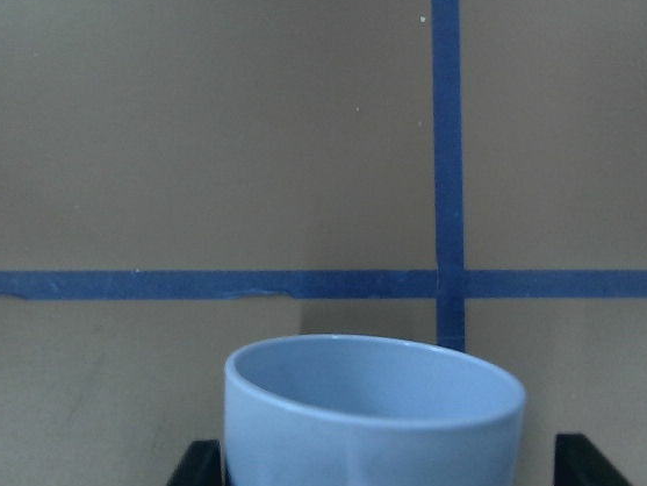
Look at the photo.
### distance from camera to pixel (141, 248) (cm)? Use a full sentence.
The depth at pixel (141, 248) is 18.5 cm.

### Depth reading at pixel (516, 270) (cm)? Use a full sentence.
The distance between the lens and pixel (516, 270) is 18.5 cm.

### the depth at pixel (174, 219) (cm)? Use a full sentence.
The range from the camera to pixel (174, 219) is 18.6 cm.

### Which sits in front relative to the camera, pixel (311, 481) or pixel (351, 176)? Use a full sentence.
Of pixel (311, 481) and pixel (351, 176), nearest the camera position is pixel (311, 481).

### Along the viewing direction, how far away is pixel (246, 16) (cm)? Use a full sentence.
Along the camera's viewing axis, pixel (246, 16) is 19.0 cm out.

